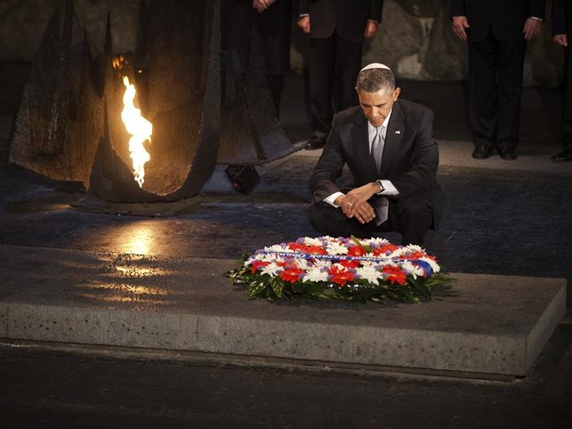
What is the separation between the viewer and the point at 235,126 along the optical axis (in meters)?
17.4

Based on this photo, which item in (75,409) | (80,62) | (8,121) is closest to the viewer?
(75,409)

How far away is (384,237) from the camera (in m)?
15.0

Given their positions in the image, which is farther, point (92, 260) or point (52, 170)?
point (52, 170)

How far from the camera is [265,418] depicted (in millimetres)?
9601

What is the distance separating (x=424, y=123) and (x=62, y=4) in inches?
760

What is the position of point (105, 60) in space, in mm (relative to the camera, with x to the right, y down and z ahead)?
(-1084, -925, 16309)

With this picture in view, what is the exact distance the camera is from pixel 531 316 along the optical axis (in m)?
10.9

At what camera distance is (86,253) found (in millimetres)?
13294

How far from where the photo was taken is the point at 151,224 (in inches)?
626

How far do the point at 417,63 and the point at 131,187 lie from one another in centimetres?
1531

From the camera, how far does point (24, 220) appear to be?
16.2 metres

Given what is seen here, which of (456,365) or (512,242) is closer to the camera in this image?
(456,365)

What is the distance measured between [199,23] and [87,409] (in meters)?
7.04

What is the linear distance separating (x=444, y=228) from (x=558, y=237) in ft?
2.52

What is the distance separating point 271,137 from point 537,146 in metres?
4.65

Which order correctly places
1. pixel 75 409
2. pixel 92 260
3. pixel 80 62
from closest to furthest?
pixel 75 409 → pixel 92 260 → pixel 80 62

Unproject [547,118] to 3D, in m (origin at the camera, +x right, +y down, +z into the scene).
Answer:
(2.40, -0.88, 24.88)

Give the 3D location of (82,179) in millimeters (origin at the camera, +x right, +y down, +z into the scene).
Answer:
(-1278, -217, 17012)

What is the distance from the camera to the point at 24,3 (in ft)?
109

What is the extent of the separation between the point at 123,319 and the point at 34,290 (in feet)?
2.63

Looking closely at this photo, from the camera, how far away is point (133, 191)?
637 inches
